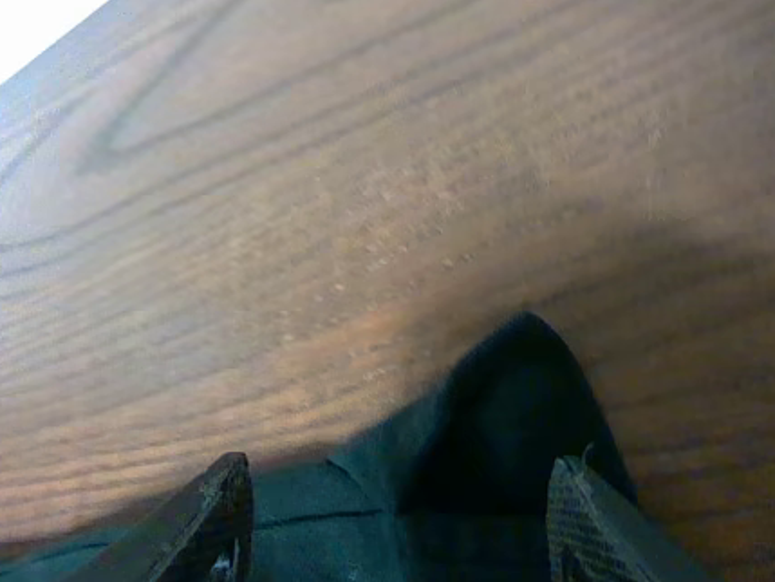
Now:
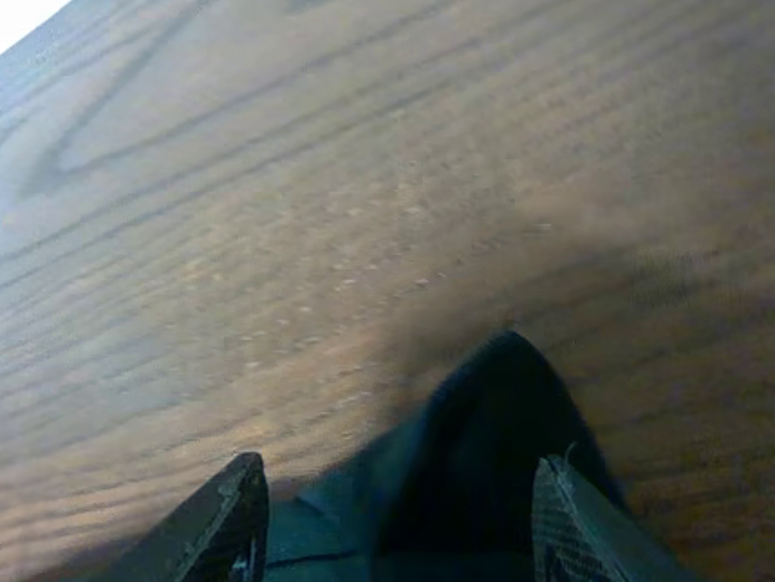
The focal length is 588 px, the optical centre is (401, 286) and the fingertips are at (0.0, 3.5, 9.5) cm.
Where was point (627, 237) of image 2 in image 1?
[649, 225]
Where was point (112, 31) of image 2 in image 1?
[162, 18]
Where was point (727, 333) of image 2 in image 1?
[739, 320]
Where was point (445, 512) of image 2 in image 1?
[462, 477]
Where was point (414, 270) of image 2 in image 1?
[442, 252]
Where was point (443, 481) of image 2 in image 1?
[461, 451]
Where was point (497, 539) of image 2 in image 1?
[509, 503]
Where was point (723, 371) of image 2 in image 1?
[733, 356]
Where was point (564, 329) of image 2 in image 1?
[583, 311]
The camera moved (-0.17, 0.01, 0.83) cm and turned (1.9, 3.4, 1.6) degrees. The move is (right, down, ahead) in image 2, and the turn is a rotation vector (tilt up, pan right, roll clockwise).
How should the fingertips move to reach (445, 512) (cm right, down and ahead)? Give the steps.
Same point in image 1: (462, 477)
Lens distortion: small
Corrected for the turn = (462, 477) rotated by (-1.9, -3.4, -1.6) degrees = (433, 497)
Shift in y = 497 - 512 = -15 px
Pixels from centre = 497 - 286 = 211 px
Depth = (focal length * move down - pixels from centre * move ahead) / shift = (588 * 0.01 - 211 * 0.83) / (-15) = (5.88 - 175.13) / (-15) = -169.25 / (-15) = 11.3 cm
Right of the camera = (x - centre x) * depth / focal length = (445 - 401) * 11.3 / 588 = 0.8 cm
Down from the camera = (y - centre y) * depth / focal length = (512 - 286) * 11.3 / 588 = 4.3 cm
From the fingertips = (right, down, depth) - fingertips = (0.8, 4.3, 11.3) - (0.0, 3.5, 9.5) = (0.8, 0.8, 1.8) cm
If I closed now, would that point be between the fingertips? maybe
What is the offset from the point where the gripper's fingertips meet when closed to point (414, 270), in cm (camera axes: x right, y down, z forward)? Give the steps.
Same point in image 1: (442, 252)
Lens distortion: small
Corrected for the turn = (442, 252) rotated by (-1.9, -3.4, -1.6) degrees = (406, 271)
Shift in x = 406 - 414 = -8 px, too small to triangulate
Depth ~ 13.5 cm
Right of the camera = (x - centre x) * depth / focal length = (414 - 401) * 13.5 / 588 = 0.3 cm
Down from the camera = (y - centre y) * depth / focal length = (270 - 286) * 13.5 / 588 = -0.4 cm
From the fingertips = (right, down, depth) - fingertips = (0.3, -0.4, 13.5) - (0.0, 3.5, 9.5) = (0.3, -3.9, 4.0) cm
If I closed now, would that point be between the fingertips? no
